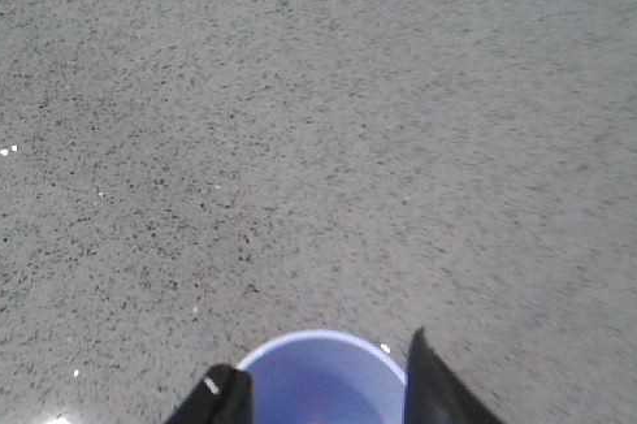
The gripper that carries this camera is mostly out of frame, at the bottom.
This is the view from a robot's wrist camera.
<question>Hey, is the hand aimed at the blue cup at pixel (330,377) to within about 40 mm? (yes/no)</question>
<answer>No</answer>
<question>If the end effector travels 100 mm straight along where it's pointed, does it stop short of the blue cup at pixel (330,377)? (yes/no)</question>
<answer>Yes</answer>
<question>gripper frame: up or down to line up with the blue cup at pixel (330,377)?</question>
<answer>Down</answer>
